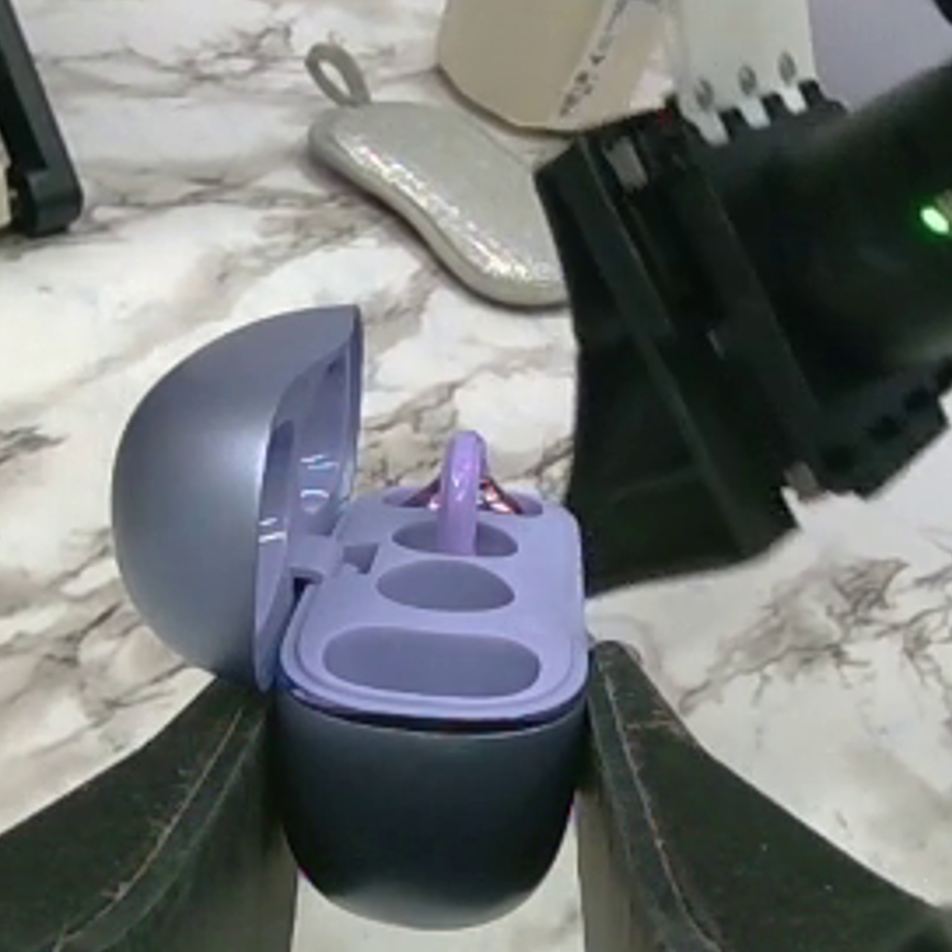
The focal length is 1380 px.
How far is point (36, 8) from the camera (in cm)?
64.8
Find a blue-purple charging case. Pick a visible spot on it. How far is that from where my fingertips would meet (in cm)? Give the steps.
Where the fingertips would meet: at (440, 676), depth ≈ 14.9 cm
Blue-purple charging case: at (425, 670), depth ≈ 12.3 cm
Forward = object depth − fingertip depth = 12.3 − 14.9 = -2.6 cm
Right of the fingertips ≈ 0.0 cm
Down from the fingertips ≈ -0.4 cm
Total distance = √(forward² + right² + down²) = √((-2.6)² + 0.0² + (-0.4)²) = 2.6 cm
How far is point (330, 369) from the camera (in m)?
0.143
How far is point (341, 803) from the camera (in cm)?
11.8
